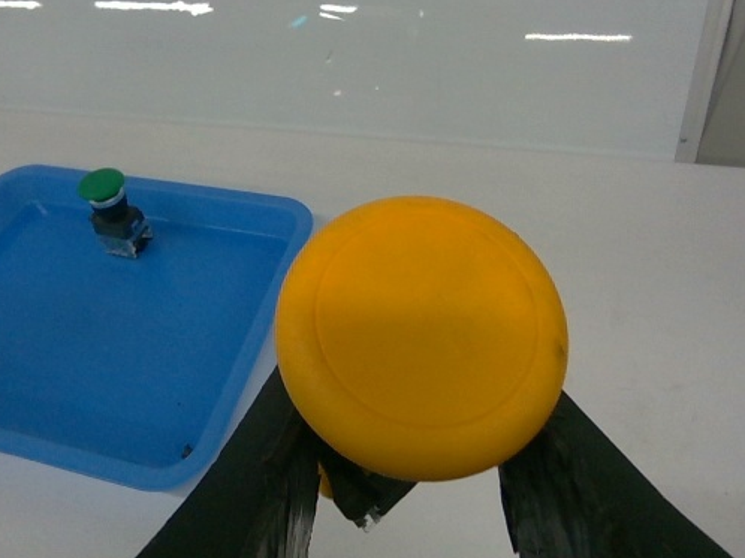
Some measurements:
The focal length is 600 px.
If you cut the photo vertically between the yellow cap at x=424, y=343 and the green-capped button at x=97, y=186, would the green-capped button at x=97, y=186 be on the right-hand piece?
no
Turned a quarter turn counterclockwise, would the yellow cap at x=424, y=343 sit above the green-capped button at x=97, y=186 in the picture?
yes
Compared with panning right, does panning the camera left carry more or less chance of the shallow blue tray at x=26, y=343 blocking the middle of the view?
more
